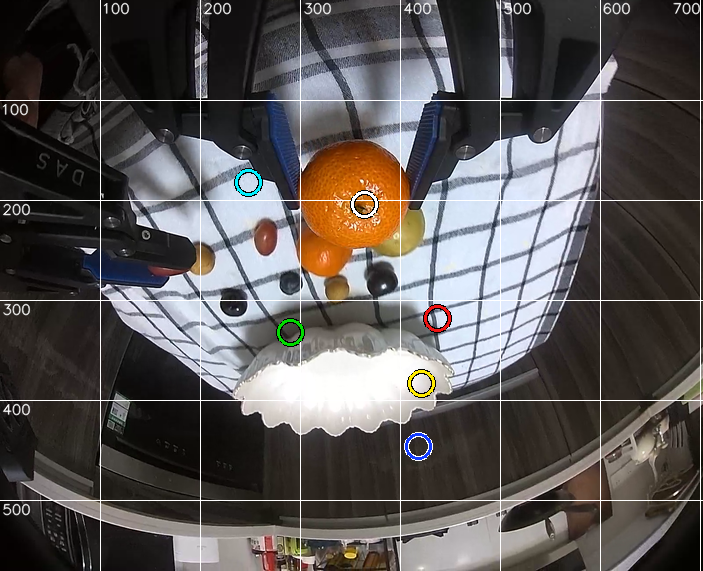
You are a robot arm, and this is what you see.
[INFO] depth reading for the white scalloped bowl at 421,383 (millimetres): 368
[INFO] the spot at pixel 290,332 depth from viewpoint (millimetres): 310
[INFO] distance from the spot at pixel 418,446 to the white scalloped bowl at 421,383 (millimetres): 506
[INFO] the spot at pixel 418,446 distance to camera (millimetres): 692
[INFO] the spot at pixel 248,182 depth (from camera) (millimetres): 181
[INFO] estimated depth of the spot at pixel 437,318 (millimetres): 320
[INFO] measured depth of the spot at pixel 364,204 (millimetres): 94
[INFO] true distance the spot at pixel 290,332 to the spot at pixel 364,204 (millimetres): 249
